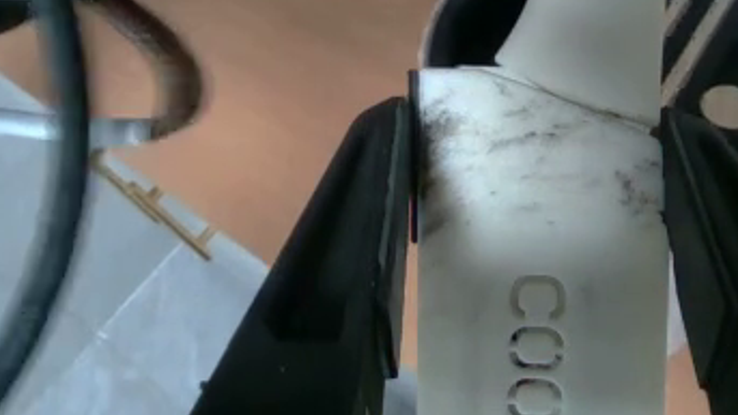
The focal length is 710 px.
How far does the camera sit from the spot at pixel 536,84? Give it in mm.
123 mm
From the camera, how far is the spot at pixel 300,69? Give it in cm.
57.8 cm
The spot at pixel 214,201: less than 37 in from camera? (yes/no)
Yes
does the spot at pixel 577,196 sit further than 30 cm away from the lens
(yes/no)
No
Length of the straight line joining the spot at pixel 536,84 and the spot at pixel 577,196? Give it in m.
0.022 m
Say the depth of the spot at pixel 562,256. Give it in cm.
12.1 cm
